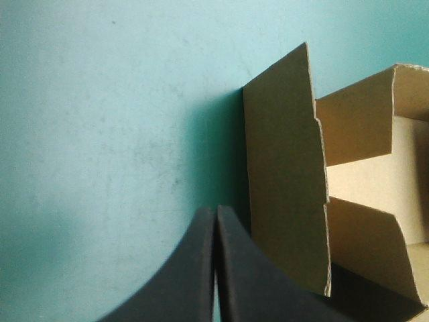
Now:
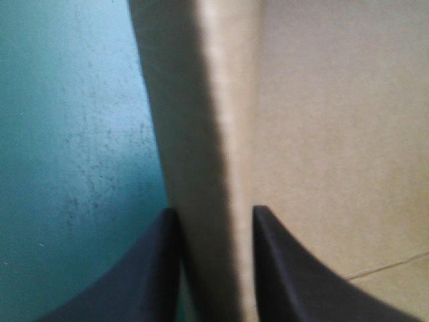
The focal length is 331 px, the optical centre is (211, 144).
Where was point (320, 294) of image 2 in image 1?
on the gripper
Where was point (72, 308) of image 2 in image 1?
on the gripper
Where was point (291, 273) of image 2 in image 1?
on the gripper
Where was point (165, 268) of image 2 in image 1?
on the gripper
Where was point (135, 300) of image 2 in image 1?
on the gripper
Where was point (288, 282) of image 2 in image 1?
on the gripper
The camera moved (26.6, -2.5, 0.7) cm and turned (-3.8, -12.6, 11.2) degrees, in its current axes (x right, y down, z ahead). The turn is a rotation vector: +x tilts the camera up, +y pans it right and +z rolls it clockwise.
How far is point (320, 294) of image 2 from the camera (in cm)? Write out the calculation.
Same point in image 1: it moves with the camera, so can't triangulate
Depth ~ 6.6 cm
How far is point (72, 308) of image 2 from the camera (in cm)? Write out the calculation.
Same point in image 1: it moves with the camera, so can't triangulate
Depth ~ 6.3 cm
